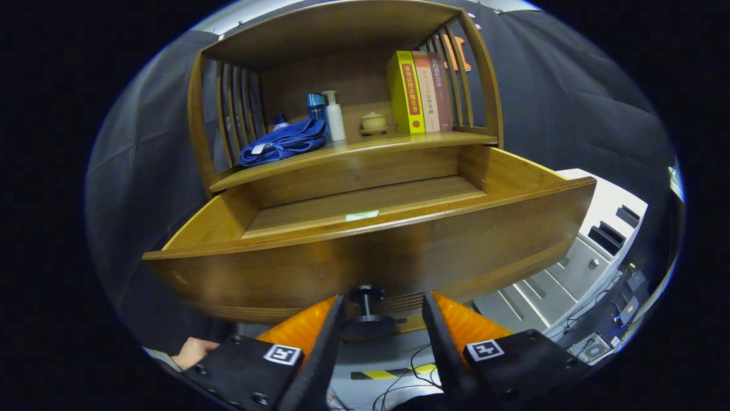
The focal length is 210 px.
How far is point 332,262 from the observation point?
135mm

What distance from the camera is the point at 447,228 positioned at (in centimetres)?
12.9

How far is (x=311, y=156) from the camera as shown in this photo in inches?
12.71

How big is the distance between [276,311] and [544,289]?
582 millimetres

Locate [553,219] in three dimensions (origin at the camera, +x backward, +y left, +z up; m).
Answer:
(-0.135, -0.178, -0.012)

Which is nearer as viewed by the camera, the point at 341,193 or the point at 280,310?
the point at 280,310

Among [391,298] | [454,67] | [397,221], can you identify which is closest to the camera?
[397,221]

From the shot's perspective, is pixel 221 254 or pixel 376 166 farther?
pixel 376 166

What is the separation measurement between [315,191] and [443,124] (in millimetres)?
372

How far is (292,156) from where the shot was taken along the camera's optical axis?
394mm

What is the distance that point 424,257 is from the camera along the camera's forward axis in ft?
0.46

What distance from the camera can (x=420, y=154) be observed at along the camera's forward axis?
17.33 inches

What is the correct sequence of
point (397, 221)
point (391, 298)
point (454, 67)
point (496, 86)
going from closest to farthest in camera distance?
point (397, 221) → point (391, 298) → point (496, 86) → point (454, 67)

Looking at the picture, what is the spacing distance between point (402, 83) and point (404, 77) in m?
0.02

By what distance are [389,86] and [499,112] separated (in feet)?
1.29

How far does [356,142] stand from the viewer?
41.4 cm

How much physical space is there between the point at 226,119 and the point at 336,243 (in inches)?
18.72

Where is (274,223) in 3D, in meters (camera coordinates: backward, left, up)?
(-0.390, 0.184, -0.040)

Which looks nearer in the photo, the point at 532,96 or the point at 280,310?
the point at 280,310

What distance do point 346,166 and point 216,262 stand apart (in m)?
0.36

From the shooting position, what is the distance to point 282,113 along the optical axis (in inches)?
22.60

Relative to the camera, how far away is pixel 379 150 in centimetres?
30.3

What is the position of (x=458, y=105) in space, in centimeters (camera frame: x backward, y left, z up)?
(-40.6, -21.7, 28.1)
